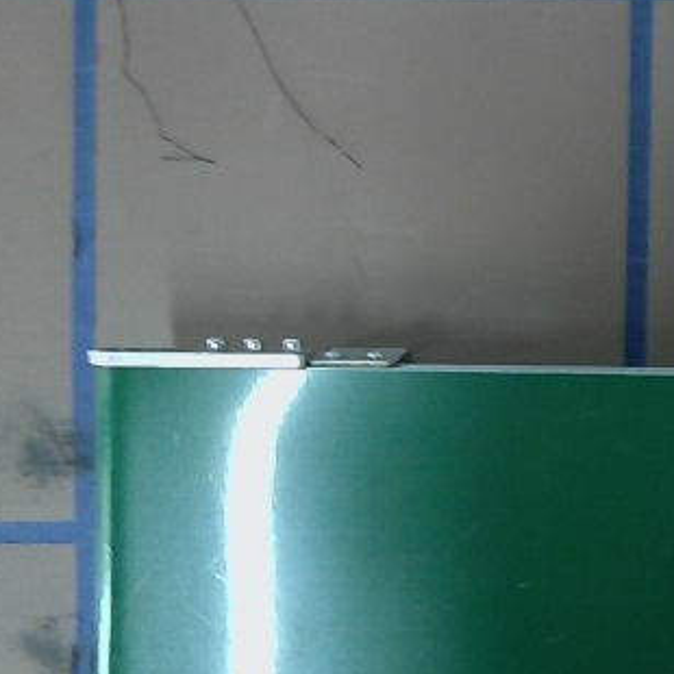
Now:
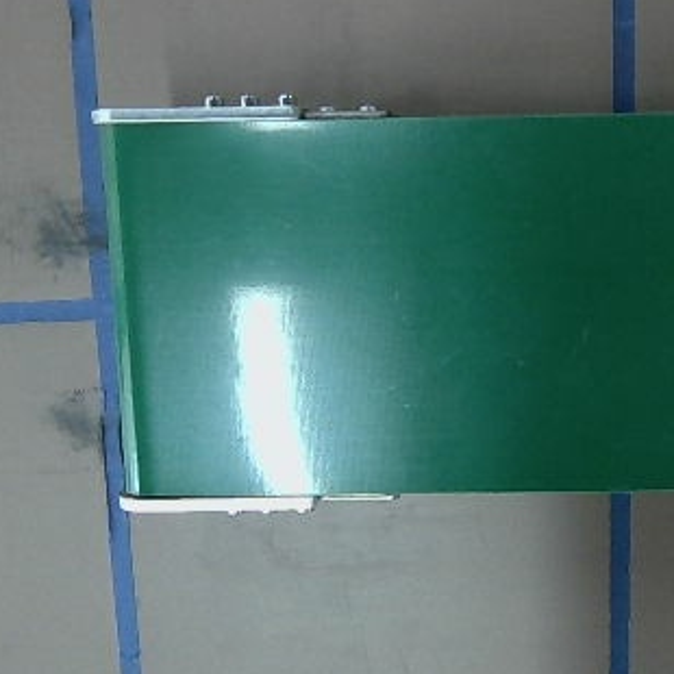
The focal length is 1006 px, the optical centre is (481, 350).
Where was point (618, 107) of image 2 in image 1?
[628, 353]
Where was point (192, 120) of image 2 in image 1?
[192, 365]
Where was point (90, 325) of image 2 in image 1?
[69, 548]
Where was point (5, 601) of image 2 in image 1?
out of view
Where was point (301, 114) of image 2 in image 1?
[306, 361]
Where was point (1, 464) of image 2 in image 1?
out of view
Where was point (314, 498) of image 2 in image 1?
out of view
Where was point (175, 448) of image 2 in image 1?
out of view
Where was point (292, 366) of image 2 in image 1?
[280, 622]
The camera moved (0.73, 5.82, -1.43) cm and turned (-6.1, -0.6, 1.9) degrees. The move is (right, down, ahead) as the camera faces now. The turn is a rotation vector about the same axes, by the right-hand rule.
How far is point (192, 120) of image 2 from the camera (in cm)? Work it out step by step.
In image 1: (192, 365)
Lens distortion: small
With the camera's turn undone = (192, 365) rotated by (6.1, 0.6, -1.9) degrees = (201, 267)
Shift in y = 267 - 120 = 147 px
Pixels from centre = 267 - 350 = -83 px
Depth = (focal length * move down - pixels from centre * move ahead) / shift = (1006 * 5.82 - (-83) * (-1.43)) / 147 = (5854.92 - 118.69) / 147 = 5736.23 / 147 = 39.0 cm
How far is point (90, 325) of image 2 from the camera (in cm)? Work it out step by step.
In image 1: (69, 548)
Lens distortion: small
With the camera's turn undone = (69, 548) rotated by (6.1, 0.6, -1.9) degrees = (92, 451)
Shift in y = 451 - 325 = 126 px
Pixels from centre = 451 - 350 = 101 px
Depth = (focal length * move down - pixels from centre * move ahead) / shift = (1006 * 5.82 - 101 * (-1.43)) / 126 = (5854.92 - (-144.43)) / 126 = 5999.35 / 126 = 47.6 cm
